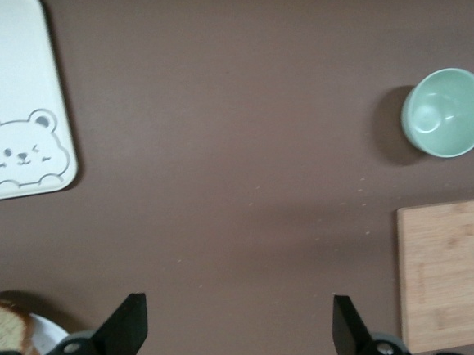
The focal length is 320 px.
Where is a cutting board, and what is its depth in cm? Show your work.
Position in the image: (461, 248)
Edges: (460, 202), (466, 344)
Size in the image = sqrt((466 - 460)**2 + (344 - 202)**2) = 142 px
Actual size ~ 23.6 cm
Distance = focal length * actual size / size in the image = 320 * 23.6 / 142 = 53.2 cm
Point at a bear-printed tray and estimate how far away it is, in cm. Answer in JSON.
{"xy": [37, 149], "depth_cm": 43.2}
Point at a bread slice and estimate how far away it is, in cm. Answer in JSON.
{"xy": [17, 325], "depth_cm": 40.2}
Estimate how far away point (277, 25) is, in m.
0.451
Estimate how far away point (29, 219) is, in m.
0.444
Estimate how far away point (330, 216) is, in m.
0.486
